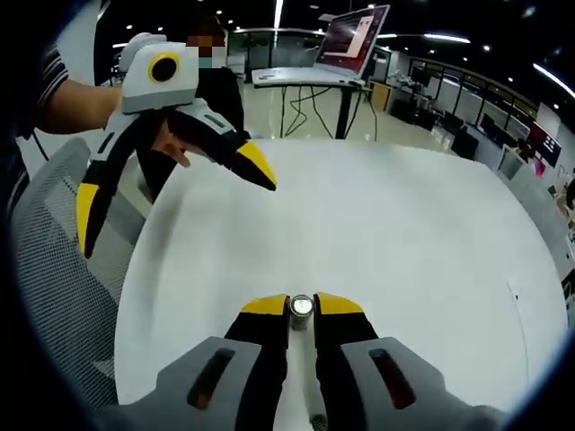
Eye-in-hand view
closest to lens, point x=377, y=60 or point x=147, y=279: point x=147, y=279
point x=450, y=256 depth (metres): 0.202
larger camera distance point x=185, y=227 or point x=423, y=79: point x=423, y=79
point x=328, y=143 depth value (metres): 0.421
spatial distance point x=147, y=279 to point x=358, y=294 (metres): 0.229
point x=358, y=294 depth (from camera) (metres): 0.170
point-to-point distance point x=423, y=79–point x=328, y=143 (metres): 5.094
